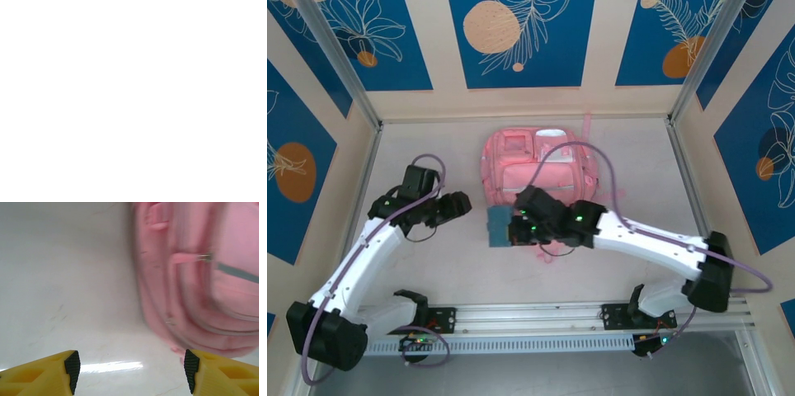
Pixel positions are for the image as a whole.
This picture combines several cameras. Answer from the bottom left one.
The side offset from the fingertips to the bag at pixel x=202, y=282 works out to 0.086m right.
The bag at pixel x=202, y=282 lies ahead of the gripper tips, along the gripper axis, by 0.112m.
